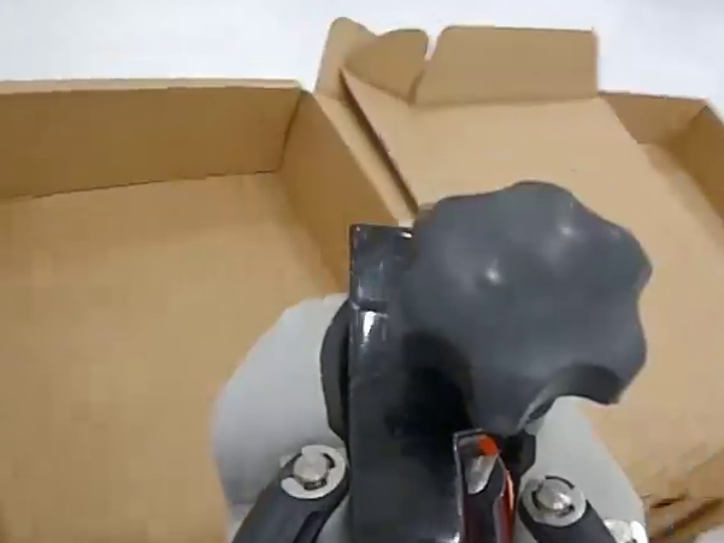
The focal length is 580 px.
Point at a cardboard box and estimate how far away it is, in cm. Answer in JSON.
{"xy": [74, 258], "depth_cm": 28.7}
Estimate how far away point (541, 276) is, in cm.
6.9
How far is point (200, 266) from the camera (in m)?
0.320
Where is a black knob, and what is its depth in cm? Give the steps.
Position in the image: (518, 297)
Edges: (503, 190), (548, 404)
Span in pixels = sqrt((548 - 503)**2 + (404 - 190)**2) = 219 px
True span ~ 2.8 cm
Distance from the camera = focal length * true span / span in pixels = 580 * 2.8 / 219 = 7.4 cm
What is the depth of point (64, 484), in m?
0.238
